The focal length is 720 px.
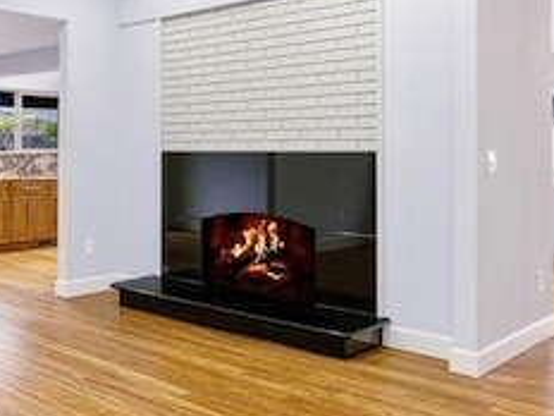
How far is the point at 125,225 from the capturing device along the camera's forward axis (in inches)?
228

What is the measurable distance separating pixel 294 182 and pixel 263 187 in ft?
0.81

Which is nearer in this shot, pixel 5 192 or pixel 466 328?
pixel 466 328

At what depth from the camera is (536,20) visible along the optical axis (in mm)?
4642

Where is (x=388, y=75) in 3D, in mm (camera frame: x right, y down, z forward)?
(619, -789, 4367)

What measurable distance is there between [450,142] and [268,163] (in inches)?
48.4

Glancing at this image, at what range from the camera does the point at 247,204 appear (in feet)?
16.5

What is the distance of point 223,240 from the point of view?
5250 millimetres

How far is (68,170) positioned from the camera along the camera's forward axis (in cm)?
538

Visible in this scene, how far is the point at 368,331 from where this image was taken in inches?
172

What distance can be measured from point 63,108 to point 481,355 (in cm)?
333

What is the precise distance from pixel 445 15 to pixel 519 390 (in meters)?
1.96

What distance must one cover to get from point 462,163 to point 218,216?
1845 millimetres

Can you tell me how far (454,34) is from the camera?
397 centimetres

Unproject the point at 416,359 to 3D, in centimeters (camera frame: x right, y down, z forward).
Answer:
(72, 82, 429)

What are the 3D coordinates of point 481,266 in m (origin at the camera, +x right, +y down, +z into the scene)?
(1.01, 0.28, 4.05)

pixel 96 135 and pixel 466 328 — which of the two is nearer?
pixel 466 328

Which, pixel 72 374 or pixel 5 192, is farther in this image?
pixel 5 192

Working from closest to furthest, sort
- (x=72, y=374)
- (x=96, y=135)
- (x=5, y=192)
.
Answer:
1. (x=72, y=374)
2. (x=96, y=135)
3. (x=5, y=192)

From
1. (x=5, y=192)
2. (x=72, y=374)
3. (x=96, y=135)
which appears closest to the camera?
(x=72, y=374)

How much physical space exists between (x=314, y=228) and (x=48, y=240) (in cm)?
487

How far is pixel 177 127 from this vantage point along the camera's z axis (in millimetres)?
5380

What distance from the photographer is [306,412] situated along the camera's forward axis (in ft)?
11.1
